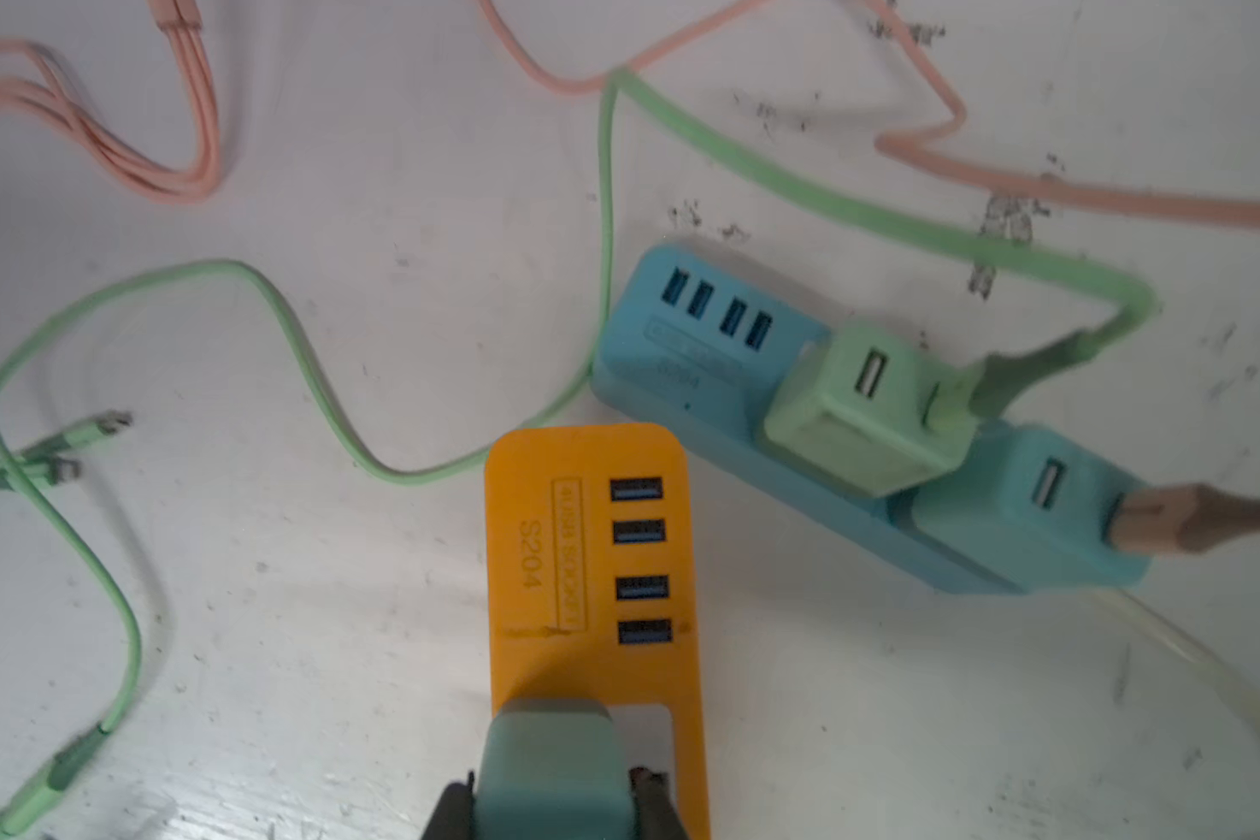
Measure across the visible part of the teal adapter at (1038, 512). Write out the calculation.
Physical size ≈ 3.8 cm
Edge pixels: (1003, 577), (1076, 445)
Size in the image = sqrt((1076 - 1003)^2 + (577 - 445)^2) = 151 px
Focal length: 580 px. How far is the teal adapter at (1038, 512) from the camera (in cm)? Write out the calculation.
Distance = focal length * physical size / size in the image = 580 * 3.8 / 151 = 14.6 cm
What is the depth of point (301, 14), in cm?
24.4
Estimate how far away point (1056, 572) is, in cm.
15.1
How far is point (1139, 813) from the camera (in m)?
0.20
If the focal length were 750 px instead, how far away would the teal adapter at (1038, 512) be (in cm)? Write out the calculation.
Distance = focal length * physical size / size in the image = 750 * 3.8 / 151 = 18.9 cm
